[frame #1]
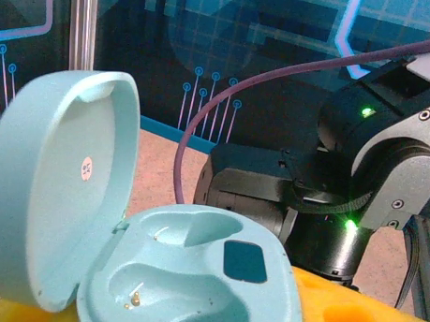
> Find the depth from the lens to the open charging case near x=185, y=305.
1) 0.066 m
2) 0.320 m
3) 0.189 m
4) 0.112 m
1
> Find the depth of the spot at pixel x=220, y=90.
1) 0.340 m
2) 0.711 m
2
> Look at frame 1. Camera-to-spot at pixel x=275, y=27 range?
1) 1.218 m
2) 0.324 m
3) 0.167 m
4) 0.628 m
4
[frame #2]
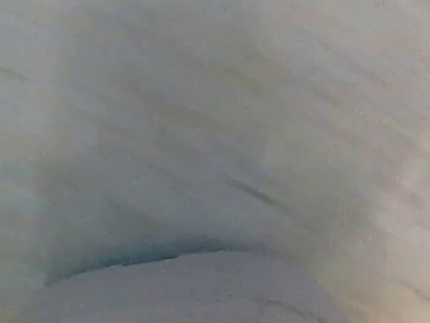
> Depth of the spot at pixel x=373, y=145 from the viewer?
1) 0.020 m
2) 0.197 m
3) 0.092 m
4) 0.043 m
3
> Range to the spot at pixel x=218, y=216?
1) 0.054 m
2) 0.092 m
2
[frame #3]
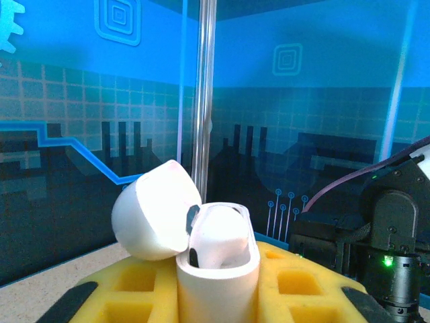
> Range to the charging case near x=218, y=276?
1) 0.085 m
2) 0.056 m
2
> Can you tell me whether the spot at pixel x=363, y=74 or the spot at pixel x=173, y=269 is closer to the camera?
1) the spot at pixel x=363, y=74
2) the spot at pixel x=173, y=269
2
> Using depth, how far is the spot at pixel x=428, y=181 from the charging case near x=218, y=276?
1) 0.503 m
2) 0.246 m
2
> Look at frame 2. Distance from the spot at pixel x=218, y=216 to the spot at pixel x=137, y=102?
0.024 m
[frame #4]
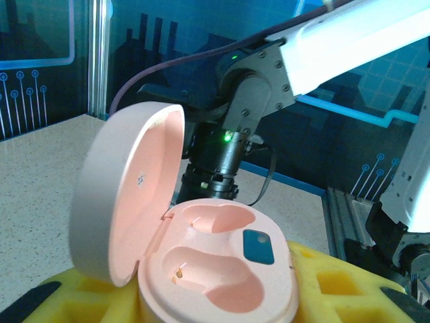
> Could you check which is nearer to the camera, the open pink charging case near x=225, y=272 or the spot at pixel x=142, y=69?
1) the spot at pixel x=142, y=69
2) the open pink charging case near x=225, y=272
2
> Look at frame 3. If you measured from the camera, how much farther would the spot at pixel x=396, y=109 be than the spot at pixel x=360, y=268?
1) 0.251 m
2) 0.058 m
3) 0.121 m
1
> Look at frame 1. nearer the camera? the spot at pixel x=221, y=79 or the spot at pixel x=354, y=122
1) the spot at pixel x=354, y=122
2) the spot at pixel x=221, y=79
1
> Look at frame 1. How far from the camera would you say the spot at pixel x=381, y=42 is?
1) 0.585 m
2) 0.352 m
1
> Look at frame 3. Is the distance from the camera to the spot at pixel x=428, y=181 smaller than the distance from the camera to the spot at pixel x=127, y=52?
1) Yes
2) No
1
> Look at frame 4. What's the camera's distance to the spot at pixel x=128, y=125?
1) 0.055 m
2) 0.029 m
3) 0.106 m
1
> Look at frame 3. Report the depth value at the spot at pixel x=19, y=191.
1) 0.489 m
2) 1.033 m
1
